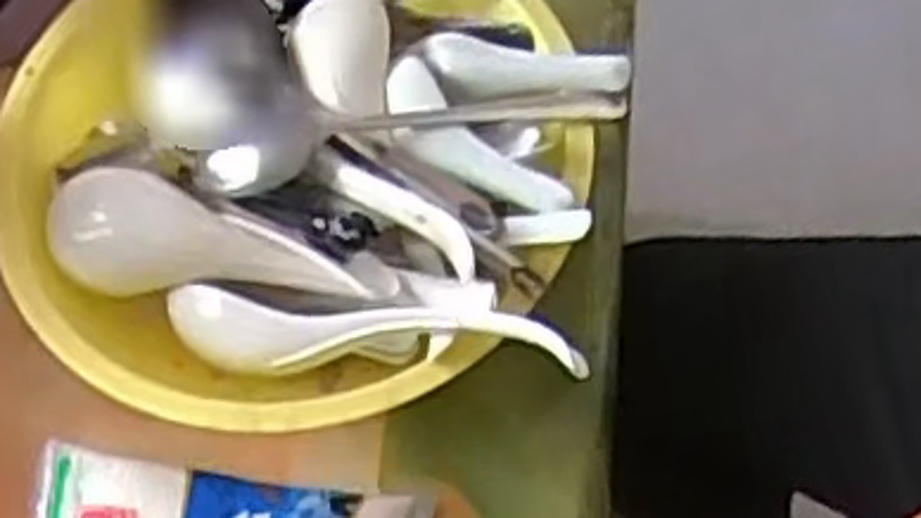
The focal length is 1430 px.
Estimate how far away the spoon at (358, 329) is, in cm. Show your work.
Edge pixels: (169, 324), (583, 355)
True size parallel to the image plane ≈ 16.6 cm
Size in pixels = √((583 − 169)² + (355 − 324)²) = 415 px
Depth = focal length × true size ÷ size in pixels = 1430 × 16.6 ÷ 415 = 57.2 cm
